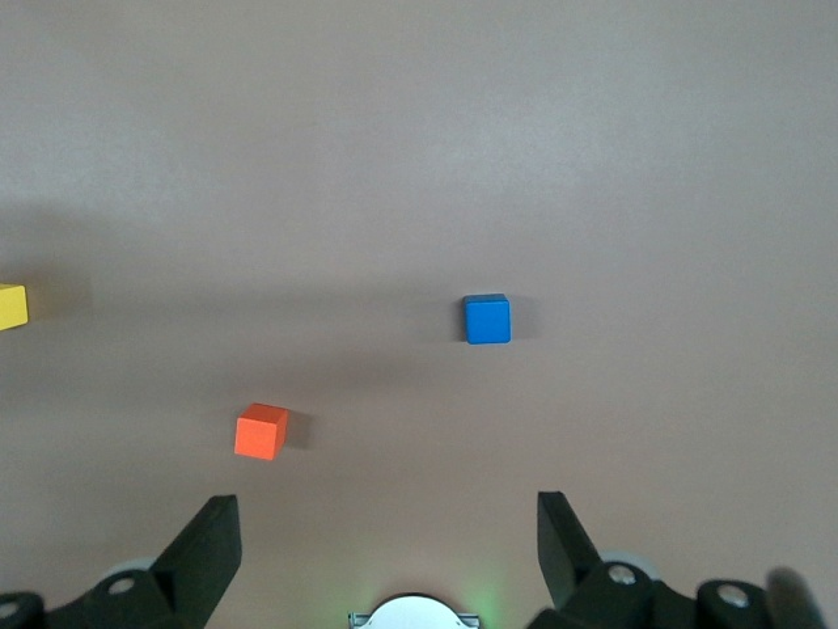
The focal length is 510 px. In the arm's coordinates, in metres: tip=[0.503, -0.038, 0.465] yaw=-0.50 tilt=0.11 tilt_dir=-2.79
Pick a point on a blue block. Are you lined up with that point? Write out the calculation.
Blue block: pixel (487, 311)
Where the gripper would land: (437, 289)
Offset right in the image ≈ 0.059 m
Offset up in the image ≈ -0.018 m
Image right, in the arm's axes = (cos(yaw), sin(yaw)) = (cos(-0.50), sin(-0.50)) = (0.878, -0.479)
Image up, in the arm's axes = (-sin(yaw), cos(yaw)) = (0.479, 0.878)
Move = offset right * image right + offset up * image up = 0.059 * (0.878, -0.479) + (-0.018) * (0.479, 0.878) = (0.043, -0.044) m
Target = tip + move = (0.503, -0.038) + (0.043, -0.044) = (0.546, -0.082) m
Distance to move = sqrt(0.043^2 + (-0.044)^2) = 0.062 m
Lined up (within 0.02 m)? 0.062 >= 0.02, so no
